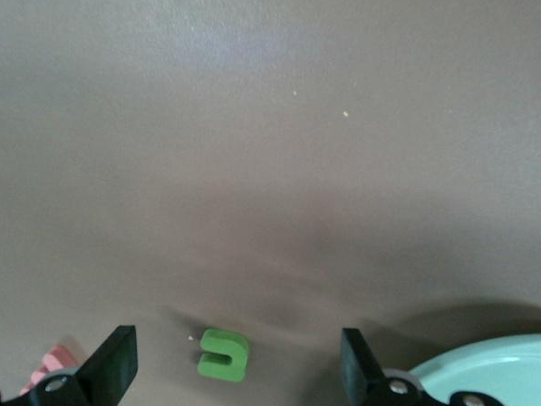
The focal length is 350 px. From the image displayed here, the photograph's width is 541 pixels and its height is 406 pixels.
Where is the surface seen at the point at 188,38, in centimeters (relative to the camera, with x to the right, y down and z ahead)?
(-3.6, -7.1, 15.1)

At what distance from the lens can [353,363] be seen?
12.5cm

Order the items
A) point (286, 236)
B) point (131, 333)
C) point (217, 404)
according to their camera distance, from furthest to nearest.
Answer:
point (217, 404), point (286, 236), point (131, 333)

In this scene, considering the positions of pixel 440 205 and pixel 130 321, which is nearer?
pixel 440 205

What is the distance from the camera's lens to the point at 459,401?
0.318 feet

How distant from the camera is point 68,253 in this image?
17.4cm

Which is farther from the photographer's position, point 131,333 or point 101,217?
point 101,217

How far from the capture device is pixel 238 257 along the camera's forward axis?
168 mm

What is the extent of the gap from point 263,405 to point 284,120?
0.146 m

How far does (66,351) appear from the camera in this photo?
185mm

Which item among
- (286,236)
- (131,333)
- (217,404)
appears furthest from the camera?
(217,404)

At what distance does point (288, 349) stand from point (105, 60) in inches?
6.37

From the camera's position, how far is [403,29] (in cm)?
14.5

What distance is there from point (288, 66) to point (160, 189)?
3.16 inches

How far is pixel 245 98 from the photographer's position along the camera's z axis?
0.154m

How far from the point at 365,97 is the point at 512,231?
0.089m

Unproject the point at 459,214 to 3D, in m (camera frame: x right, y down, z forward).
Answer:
(0.085, 0.005, 0.157)

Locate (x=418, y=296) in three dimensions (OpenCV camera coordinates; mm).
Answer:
(70, 44, 165)

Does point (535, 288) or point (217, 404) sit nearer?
point (535, 288)

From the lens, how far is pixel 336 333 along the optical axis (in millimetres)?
172

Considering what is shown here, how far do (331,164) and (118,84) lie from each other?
0.335ft

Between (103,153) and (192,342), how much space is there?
0.104 meters

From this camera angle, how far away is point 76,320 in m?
0.181
